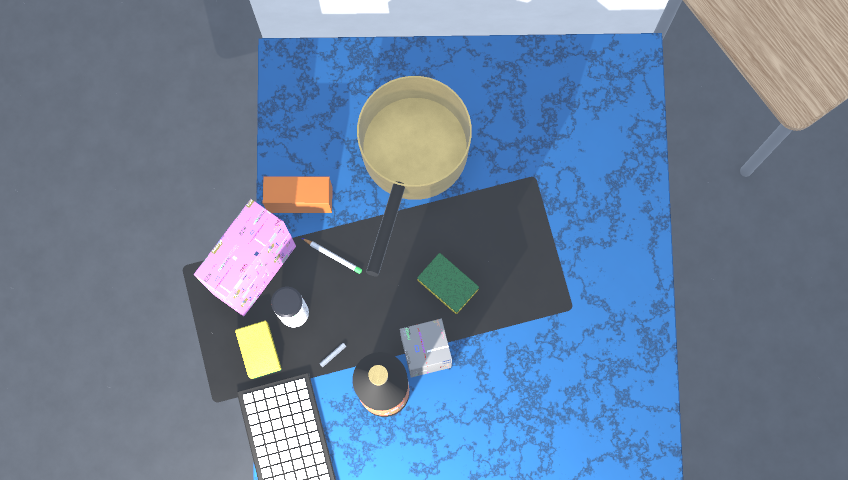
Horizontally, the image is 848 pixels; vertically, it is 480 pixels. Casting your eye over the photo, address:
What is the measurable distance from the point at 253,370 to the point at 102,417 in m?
1.008

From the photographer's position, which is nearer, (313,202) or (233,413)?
(313,202)

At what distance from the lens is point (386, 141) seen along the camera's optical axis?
252.6 centimetres

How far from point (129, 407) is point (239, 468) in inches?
11.84

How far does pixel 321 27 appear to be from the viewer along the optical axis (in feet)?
8.774

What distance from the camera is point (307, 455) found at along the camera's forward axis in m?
2.408

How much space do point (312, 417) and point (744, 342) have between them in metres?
1.316

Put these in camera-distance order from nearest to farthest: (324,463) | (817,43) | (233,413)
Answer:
(324,463), (817,43), (233,413)

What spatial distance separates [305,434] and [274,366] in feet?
0.426

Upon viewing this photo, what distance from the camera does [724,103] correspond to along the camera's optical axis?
11.251ft

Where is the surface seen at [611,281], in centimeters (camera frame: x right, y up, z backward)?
(33.5, -7.4, -247.9)

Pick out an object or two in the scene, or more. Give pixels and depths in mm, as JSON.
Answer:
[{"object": "can", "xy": [290, 306], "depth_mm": 2337}]

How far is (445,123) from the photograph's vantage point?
253.2cm

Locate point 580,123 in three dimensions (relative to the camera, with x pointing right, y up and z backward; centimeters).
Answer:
(28.6, 21.3, -253.5)

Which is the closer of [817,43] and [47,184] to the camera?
[817,43]

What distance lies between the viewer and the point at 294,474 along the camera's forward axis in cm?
240.0

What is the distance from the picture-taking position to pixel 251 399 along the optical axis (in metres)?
2.424

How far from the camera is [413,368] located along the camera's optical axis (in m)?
2.322
